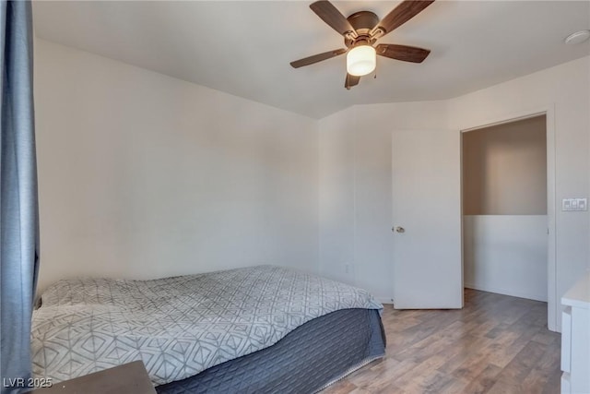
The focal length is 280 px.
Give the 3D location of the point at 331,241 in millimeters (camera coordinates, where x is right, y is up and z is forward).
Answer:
(483, -587, 3701)

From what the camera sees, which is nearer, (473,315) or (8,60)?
(8,60)

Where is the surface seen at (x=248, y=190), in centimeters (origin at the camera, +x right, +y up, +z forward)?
(-52, 7, 312)

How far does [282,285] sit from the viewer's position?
216 cm

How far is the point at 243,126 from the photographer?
312 centimetres

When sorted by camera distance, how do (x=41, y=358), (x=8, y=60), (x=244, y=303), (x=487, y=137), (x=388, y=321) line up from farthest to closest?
(x=487, y=137) > (x=388, y=321) > (x=244, y=303) > (x=41, y=358) > (x=8, y=60)

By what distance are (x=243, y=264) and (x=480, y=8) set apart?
2.88m

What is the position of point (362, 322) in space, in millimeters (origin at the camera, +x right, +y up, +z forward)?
(484, -895, 1991)

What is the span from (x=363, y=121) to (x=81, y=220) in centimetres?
300

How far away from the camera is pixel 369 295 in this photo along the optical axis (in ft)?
6.73

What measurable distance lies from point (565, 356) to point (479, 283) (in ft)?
10.5

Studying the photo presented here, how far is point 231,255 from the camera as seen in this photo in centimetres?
295

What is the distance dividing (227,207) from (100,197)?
111 cm

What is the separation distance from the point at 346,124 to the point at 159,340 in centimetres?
306

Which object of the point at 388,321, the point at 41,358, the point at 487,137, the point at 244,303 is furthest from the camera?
the point at 487,137

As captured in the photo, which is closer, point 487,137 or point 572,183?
point 572,183

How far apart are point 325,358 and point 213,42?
234 centimetres

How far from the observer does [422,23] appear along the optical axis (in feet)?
6.18

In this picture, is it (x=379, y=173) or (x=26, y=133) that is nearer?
(x=26, y=133)

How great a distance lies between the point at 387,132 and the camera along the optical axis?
3395 millimetres

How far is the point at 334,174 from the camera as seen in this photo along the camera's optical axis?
3.70 metres

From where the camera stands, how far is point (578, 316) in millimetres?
1049

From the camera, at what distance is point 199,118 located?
278cm
